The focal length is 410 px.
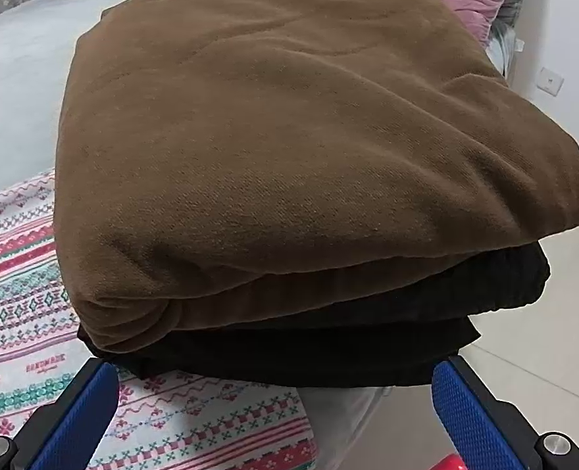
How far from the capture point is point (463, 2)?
3.238 ft

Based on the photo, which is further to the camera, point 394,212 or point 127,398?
point 127,398

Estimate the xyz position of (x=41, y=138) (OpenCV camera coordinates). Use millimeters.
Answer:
(-398, -158, 548)

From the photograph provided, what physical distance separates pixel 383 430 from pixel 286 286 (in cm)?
61.0

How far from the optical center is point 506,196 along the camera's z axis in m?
0.158

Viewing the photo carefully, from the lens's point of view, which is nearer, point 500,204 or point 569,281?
point 500,204

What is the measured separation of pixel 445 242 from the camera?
0.152 meters

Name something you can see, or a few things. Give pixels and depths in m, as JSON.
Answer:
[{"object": "folded brown garment", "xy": [308, 128], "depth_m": 0.165}]

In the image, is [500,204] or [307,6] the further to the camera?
[307,6]

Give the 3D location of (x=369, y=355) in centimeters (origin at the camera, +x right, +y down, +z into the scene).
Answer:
(5.3, 7.9, 25.2)

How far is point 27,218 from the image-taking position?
0.416 meters

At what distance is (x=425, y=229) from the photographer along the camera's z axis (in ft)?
0.483

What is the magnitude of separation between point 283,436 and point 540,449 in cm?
23.2

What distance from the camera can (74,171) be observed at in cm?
16.3

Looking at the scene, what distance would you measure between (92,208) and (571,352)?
101.1 cm

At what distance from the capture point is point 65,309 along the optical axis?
0.350m

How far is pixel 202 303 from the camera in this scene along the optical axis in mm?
178

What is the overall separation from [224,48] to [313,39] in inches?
2.25
